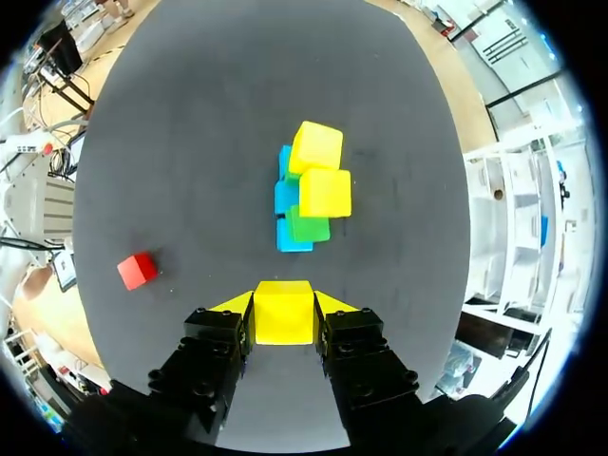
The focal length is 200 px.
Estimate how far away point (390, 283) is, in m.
0.235
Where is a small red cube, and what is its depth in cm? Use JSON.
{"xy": [138, 270], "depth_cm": 15.3}
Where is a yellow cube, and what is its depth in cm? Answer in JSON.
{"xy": [324, 187], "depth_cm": 12.7}
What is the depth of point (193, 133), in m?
0.196
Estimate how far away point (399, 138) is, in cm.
24.4
